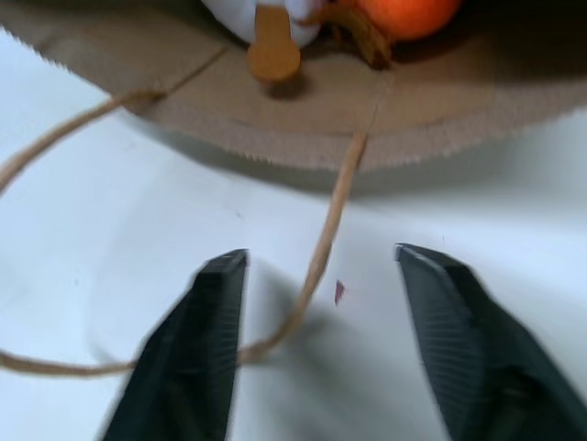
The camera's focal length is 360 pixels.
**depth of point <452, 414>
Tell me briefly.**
The distance from the camera to point <452, 414> is 7.1 centimetres.

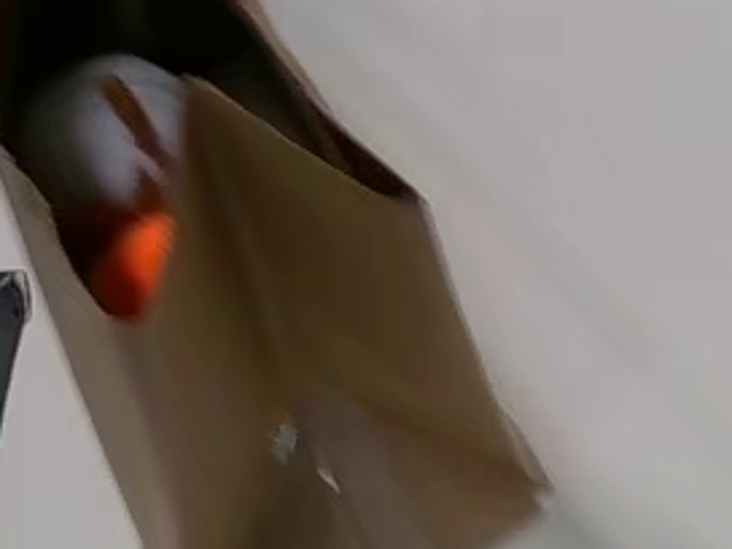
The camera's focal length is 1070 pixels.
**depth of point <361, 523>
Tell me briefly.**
The distance from the camera to point <361, 523> is 28.0 centimetres.

